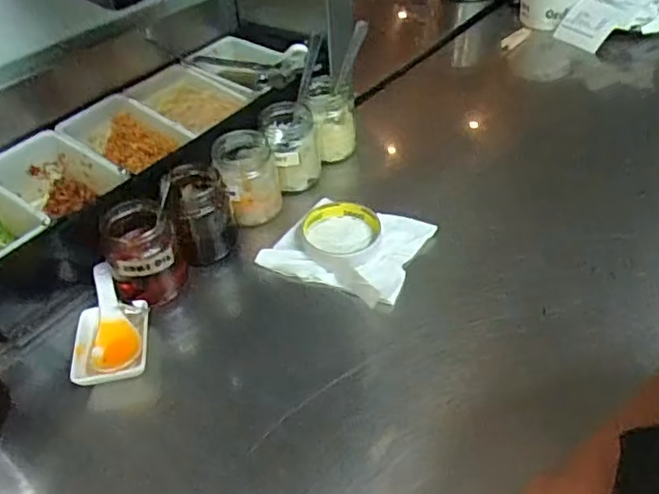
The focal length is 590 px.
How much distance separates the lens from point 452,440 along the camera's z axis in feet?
1.44

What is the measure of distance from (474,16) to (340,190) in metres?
0.50

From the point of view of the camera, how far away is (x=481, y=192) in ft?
3.73

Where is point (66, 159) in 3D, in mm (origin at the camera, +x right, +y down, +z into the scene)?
(-281, -94, 632)

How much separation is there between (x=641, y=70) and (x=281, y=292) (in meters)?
0.73

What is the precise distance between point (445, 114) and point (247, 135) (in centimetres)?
49.2

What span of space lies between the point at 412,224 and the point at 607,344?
219mm

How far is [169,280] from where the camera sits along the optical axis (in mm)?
569

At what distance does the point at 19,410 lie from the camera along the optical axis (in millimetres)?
502

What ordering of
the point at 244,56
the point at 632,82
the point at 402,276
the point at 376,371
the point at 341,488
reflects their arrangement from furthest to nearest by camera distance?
the point at 632,82 → the point at 244,56 → the point at 402,276 → the point at 376,371 → the point at 341,488

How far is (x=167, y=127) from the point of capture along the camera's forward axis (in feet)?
2.10

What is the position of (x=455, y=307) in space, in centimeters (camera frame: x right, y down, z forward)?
(11.4, 5.5, 53.8)

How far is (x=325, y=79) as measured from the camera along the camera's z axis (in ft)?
2.29

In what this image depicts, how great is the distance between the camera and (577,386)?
45.6cm

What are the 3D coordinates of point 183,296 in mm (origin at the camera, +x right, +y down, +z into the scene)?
(-146, 50, 592)

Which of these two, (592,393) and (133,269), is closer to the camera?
(592,393)

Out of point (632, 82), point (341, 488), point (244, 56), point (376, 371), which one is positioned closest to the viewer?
point (341, 488)

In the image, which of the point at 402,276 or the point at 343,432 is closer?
the point at 343,432

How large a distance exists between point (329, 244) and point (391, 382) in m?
0.17

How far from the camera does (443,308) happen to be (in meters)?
0.54

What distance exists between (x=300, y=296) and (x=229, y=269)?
0.272 ft

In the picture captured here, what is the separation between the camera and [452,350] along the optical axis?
50.4 centimetres

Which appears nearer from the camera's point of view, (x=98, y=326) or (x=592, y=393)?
(x=592, y=393)
